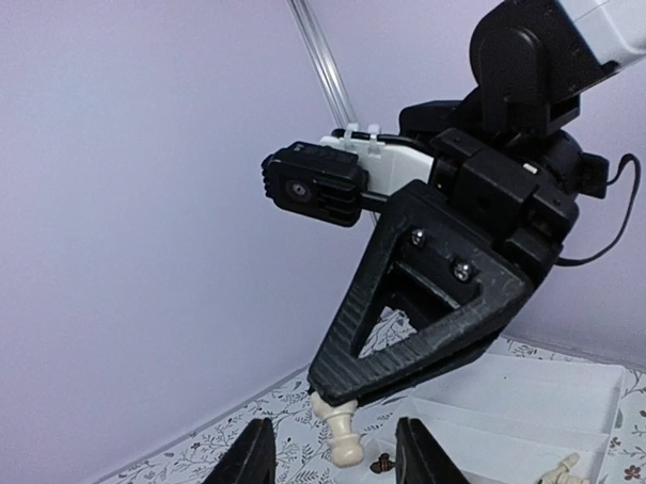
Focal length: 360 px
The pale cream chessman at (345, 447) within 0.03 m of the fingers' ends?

Yes.

